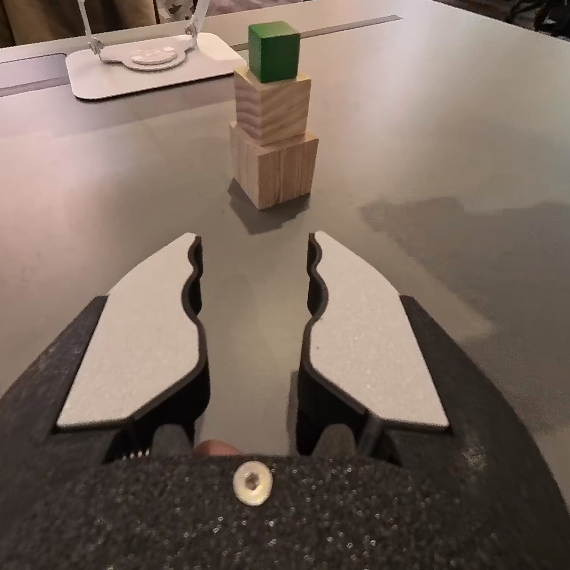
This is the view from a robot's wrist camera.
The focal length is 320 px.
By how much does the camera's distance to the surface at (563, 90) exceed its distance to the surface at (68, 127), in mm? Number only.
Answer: 92
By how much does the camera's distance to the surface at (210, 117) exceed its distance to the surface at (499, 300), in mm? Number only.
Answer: 115
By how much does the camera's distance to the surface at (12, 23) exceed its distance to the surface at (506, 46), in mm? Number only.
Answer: 525
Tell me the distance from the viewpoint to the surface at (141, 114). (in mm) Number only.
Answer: 332
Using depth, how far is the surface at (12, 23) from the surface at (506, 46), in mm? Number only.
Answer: 1542
